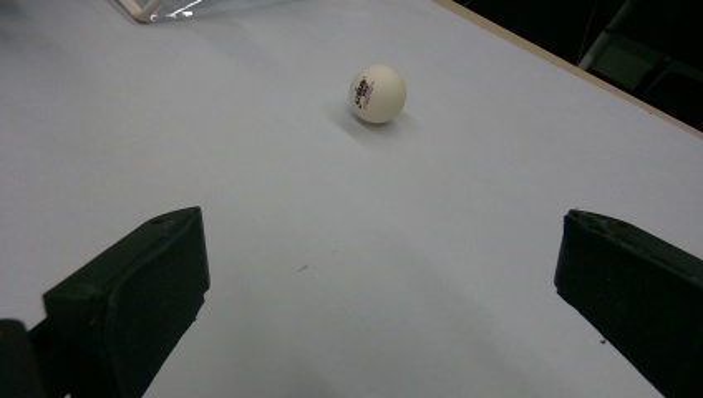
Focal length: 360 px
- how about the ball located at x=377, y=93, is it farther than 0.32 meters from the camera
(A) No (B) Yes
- A
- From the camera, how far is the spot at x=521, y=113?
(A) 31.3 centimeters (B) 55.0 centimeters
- A
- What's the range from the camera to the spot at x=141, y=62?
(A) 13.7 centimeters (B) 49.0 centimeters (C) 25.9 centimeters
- C
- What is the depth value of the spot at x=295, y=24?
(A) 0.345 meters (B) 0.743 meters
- A
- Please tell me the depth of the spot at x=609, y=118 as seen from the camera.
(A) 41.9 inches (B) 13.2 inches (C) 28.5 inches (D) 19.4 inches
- B
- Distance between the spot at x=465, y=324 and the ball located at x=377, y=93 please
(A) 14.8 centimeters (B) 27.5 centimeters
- A
